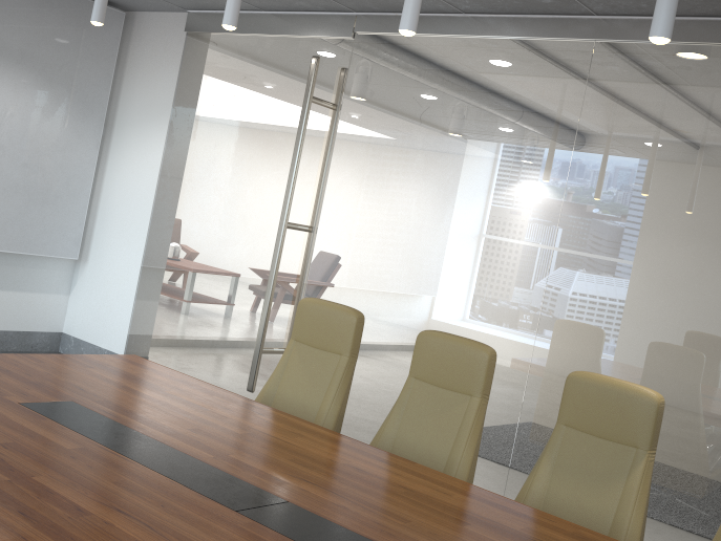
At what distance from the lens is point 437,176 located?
6.82m

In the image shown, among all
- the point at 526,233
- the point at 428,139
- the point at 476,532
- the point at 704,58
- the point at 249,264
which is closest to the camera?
the point at 476,532

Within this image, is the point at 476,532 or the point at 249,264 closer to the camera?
the point at 476,532

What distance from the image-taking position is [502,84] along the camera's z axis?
6567 millimetres

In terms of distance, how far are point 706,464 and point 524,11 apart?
3.13m

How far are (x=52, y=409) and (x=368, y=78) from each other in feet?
14.2

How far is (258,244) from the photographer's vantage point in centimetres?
778

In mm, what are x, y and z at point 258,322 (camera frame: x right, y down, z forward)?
(-847, 430, 7719)

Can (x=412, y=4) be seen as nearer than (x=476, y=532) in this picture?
No

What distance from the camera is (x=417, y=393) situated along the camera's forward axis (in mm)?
4694

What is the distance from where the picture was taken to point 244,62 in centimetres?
805

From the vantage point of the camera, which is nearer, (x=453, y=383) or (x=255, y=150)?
(x=453, y=383)

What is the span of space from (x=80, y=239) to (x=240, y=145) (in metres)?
2.12

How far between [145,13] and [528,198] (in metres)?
4.60

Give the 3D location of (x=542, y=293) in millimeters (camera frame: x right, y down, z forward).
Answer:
(1202, 147, 6286)

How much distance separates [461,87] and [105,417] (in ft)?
13.2

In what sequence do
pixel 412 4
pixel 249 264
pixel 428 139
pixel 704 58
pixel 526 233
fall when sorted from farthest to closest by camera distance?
1. pixel 249 264
2. pixel 428 139
3. pixel 526 233
4. pixel 704 58
5. pixel 412 4

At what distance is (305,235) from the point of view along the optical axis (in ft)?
24.6

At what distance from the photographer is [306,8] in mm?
7520

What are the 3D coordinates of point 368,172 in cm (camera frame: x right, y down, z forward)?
(6, -76, 718)

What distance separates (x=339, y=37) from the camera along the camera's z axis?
24.4 ft

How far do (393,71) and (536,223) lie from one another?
171 cm

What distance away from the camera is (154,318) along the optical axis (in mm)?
8454
